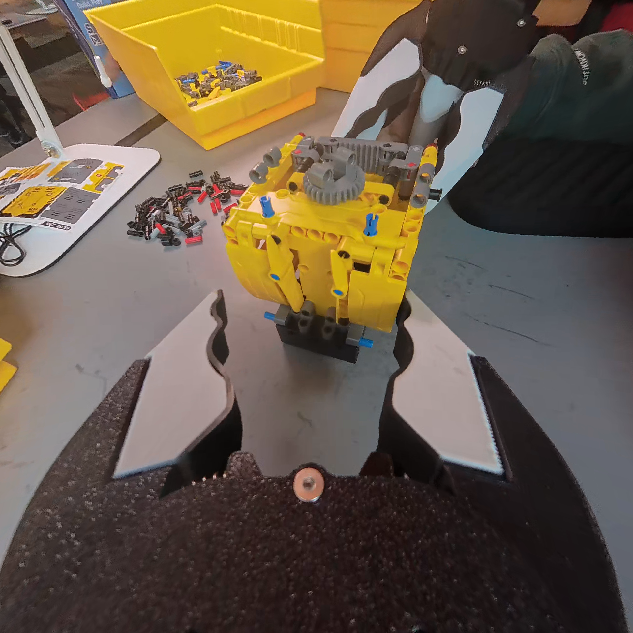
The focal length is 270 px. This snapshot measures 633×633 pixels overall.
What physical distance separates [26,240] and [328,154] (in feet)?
1.082

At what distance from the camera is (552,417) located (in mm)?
158

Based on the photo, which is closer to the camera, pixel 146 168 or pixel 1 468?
pixel 1 468

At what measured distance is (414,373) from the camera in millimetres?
83

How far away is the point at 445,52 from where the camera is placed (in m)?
0.182

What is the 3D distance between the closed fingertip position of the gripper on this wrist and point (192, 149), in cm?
34.0

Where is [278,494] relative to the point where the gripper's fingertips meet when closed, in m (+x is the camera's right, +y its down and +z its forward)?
(-0.007, 0.048, -0.102)

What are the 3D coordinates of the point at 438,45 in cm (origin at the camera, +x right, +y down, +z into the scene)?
(8.3, -18.4, 18.0)

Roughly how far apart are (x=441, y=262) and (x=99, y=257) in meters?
0.322

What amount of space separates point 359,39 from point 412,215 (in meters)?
0.402

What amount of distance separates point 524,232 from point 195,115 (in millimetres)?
364

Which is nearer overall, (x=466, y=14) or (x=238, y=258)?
(x=238, y=258)

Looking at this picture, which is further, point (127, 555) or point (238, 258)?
point (238, 258)

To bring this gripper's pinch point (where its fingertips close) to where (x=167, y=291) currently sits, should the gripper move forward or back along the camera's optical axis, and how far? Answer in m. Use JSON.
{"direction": "forward", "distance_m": 0.079}

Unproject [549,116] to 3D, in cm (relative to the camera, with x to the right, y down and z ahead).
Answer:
(23.1, -19.8, 26.3)

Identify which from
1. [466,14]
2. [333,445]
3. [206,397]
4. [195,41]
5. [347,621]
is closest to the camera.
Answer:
[347,621]

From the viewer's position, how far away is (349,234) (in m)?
0.111

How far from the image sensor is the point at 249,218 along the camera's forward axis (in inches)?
4.88

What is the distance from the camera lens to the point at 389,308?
12.4 centimetres

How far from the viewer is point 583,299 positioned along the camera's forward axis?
19.8 cm

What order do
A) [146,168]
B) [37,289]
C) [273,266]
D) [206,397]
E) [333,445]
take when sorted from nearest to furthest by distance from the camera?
[206,397] < [273,266] < [333,445] < [37,289] < [146,168]

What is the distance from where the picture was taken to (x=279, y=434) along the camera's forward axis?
165 millimetres

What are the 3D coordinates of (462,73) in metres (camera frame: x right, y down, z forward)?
(0.102, -0.170, 0.186)

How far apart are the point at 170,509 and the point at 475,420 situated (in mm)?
71

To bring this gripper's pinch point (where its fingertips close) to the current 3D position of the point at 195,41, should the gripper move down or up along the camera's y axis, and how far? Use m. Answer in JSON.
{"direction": "up", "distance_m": 0.471}

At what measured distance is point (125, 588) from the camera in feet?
0.131

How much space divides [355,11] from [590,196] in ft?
1.148
